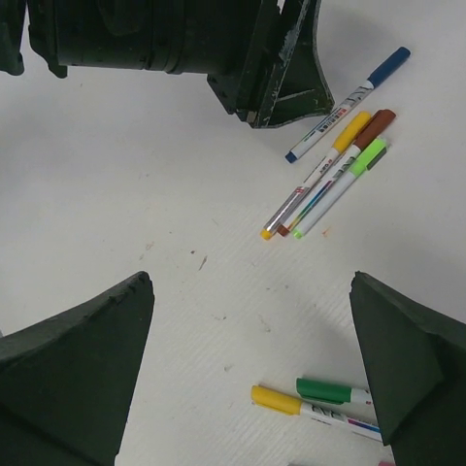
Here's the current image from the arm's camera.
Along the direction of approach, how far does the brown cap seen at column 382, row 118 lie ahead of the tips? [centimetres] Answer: 19.8
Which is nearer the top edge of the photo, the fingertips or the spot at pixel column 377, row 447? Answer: the fingertips
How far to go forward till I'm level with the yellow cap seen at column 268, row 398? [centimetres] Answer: 0.8
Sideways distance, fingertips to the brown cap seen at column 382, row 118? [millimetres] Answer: right: 109
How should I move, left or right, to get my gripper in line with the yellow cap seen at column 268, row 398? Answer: right
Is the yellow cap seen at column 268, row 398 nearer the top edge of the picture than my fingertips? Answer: no
